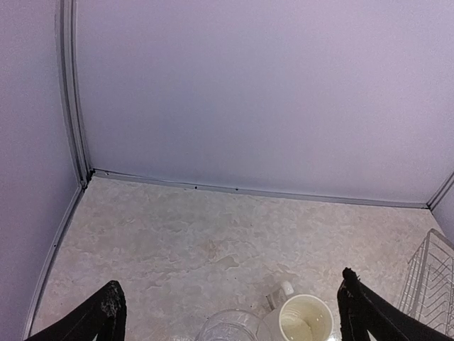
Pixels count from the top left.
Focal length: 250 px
Query: need to line up on the mug, how much each way
Result: right: 5.2 in, down: 12.1 in
Query: How much farther forward along the approach axis is the mug than the fingertips?
Result: roughly 6.2 in
